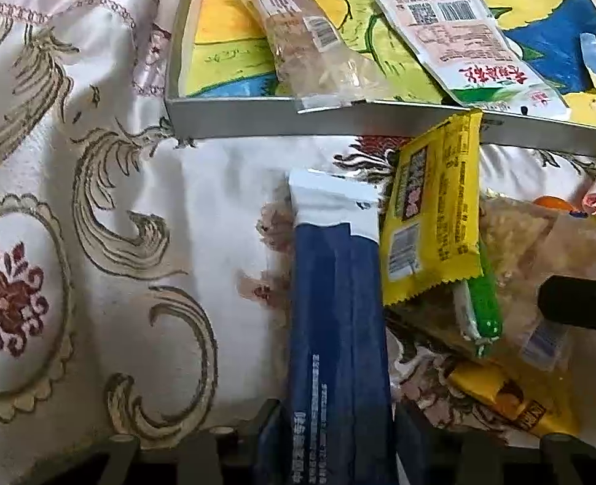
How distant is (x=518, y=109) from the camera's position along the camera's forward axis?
11.11 inches

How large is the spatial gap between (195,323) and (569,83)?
1.128 feet

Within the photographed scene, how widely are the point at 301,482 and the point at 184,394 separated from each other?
64 mm

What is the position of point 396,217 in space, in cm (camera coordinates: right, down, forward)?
(4.6, -1.2, 21.4)

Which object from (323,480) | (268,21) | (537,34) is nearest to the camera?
(323,480)

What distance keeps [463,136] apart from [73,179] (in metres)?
0.185

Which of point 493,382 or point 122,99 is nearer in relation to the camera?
point 493,382

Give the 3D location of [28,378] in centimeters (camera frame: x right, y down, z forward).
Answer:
(-9.2, 4.2, 13.0)

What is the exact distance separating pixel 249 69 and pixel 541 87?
214 mm

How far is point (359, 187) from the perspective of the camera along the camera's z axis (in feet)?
0.720

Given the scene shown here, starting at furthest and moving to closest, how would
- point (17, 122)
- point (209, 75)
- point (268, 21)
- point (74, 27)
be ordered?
1. point (209, 75)
2. point (268, 21)
3. point (74, 27)
4. point (17, 122)

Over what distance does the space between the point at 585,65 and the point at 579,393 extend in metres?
0.298

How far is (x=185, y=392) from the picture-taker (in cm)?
16.5

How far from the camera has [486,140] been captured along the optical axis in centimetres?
27.2

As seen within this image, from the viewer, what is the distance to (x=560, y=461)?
72mm

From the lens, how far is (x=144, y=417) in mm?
158

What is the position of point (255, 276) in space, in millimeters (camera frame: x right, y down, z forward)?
(-19, 15, 201)

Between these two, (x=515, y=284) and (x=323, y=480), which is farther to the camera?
(x=515, y=284)

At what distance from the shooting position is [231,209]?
0.227 meters

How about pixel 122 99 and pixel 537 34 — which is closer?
pixel 122 99

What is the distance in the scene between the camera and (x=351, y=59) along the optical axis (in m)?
0.241

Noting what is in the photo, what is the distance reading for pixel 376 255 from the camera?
0.191m

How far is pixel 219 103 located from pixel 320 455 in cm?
18.9
